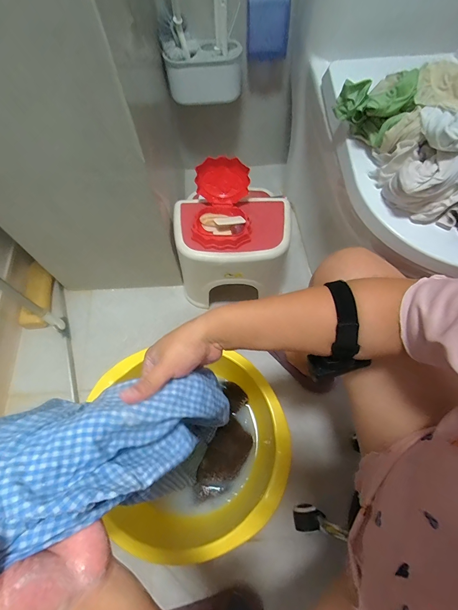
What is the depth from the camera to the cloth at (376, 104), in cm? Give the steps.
Opposite edges: (333, 108), (415, 108)
Actual size parallel to the image plane: about 12.3 cm
Size in the image = 415 - 333 = 82 px
Focal length: about 300 px
Distance from the camera = focal length * actual size / size in the image = 300 * 12.3 / 82 = 45.0 cm
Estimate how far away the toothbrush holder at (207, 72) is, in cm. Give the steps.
Opposite edges: (165, 72), (241, 72)
Actual size parallel to the image plane: about 18.9 cm
Size in the image = 241 - 165 = 76 px
Distance from the camera = focal length * actual size / size in the image = 300 * 18.9 / 76 = 74.6 cm
